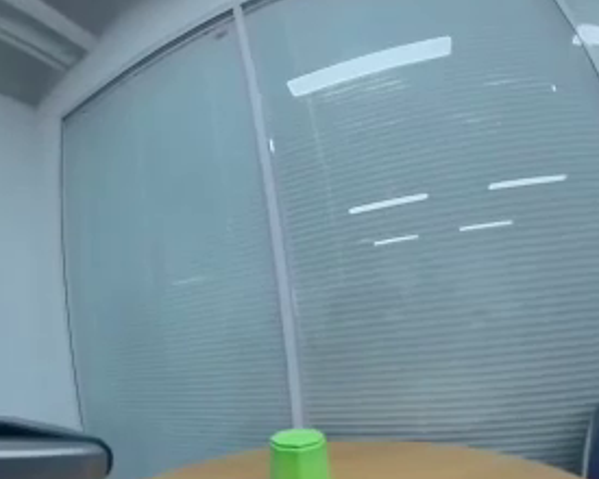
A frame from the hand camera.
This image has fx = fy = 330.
Prompt: How far does the surface at column 173, row 125 lie from the point of view of this shot, in m? A rough figure will do. Format: JSON
Response: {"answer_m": 1.29}

Prompt: Is the surface at column 373, row 90 farther from the camera than the surface at column 94, row 477, or is it the other way around? Format: JSON
Response: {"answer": "surface at column 373, row 90"}

Prompt: What is the distance between the camera and the surface at column 212, row 273, in m? A rough figure will do. Format: JSON
Response: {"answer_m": 1.09}

Prompt: depth from camera for the surface at column 166, row 275
I need it in m. A rough figure will do. Format: JSON
Response: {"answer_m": 1.15}

